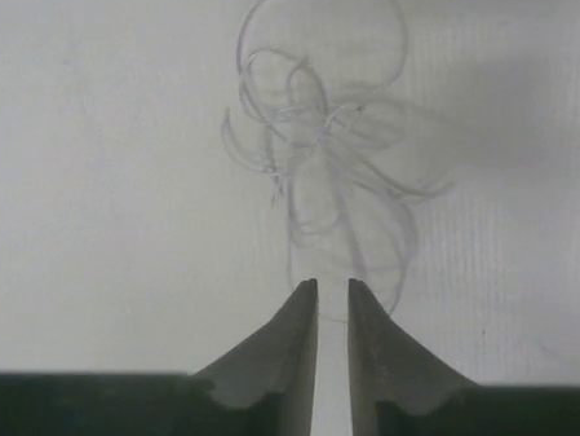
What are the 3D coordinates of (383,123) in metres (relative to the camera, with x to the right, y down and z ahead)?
(0.041, -0.041, 0.217)

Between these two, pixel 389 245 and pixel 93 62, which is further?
pixel 93 62

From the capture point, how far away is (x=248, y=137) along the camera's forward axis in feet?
0.808

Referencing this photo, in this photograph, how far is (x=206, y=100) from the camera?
25.0 centimetres

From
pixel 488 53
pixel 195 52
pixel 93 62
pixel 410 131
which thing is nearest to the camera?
pixel 488 53

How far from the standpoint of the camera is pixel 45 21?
0.900 ft

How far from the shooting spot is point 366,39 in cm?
21.0

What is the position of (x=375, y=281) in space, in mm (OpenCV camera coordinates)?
(42, 31, 242)

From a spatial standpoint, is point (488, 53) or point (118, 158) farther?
point (118, 158)

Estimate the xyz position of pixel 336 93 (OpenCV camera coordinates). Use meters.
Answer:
(0.021, -0.054, 0.222)

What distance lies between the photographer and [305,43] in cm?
22.1

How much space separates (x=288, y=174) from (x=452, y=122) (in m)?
0.080

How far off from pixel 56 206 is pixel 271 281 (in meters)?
0.144

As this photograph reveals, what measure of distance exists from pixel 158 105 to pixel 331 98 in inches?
3.64

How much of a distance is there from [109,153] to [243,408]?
0.872ft

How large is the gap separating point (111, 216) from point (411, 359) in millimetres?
247

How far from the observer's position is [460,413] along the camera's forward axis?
0.031 metres

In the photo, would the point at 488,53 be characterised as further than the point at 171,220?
No

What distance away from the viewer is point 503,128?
0.649ft

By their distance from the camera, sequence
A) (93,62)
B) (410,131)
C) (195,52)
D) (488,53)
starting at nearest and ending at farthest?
(488,53), (410,131), (195,52), (93,62)

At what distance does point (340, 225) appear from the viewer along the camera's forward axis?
0.241 meters

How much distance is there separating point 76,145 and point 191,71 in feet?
0.292

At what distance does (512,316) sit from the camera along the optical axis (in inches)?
8.64
